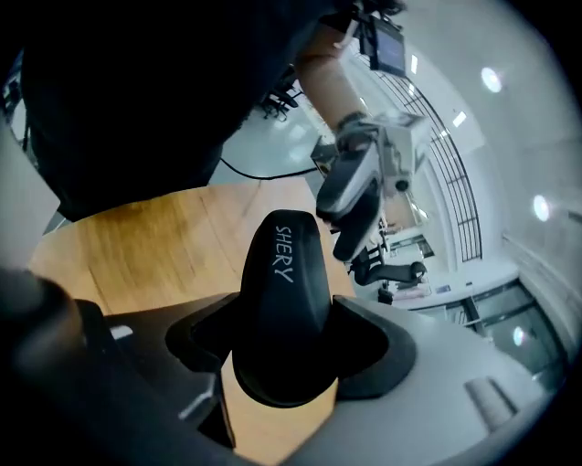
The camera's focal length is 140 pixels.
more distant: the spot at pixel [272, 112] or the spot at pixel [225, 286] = spot at pixel [272, 112]
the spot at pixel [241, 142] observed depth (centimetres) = 164
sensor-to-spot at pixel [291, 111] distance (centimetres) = 293
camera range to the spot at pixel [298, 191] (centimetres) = 57
